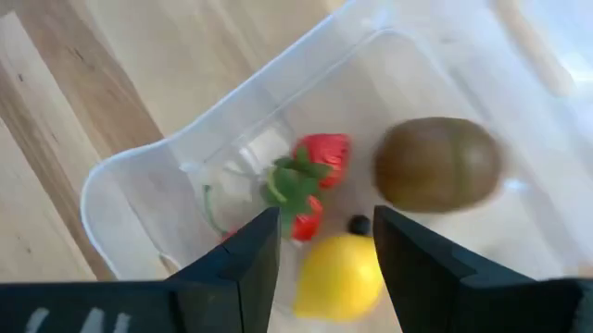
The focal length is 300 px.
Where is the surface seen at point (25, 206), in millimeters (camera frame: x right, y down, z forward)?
(-188, 27, 201)

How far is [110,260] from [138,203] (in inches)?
1.70

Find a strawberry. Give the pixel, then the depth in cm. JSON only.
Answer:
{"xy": [319, 158], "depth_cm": 15.0}

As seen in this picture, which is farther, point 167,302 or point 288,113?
point 288,113

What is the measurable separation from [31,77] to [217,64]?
0.127m

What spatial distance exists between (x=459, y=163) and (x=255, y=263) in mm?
116

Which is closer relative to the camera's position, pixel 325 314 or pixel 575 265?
pixel 325 314

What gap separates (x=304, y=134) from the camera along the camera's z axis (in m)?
0.194

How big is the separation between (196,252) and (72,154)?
10.7 centimetres

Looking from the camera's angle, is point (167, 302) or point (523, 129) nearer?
point (167, 302)

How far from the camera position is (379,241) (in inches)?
3.88

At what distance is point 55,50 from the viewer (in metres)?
0.200

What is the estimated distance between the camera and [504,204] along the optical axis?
0.624 feet

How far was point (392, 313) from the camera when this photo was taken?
0.636ft

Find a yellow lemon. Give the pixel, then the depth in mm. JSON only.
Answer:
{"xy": [342, 276], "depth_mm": 153}

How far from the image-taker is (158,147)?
19.8 centimetres

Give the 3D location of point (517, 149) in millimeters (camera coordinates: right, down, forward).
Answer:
(137, -11, 190)

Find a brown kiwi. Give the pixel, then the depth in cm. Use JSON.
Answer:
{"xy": [436, 166], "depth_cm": 14.4}

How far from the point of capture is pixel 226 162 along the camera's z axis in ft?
0.643

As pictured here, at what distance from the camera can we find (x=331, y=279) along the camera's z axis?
0.155 meters

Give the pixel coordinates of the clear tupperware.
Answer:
[139, 185]
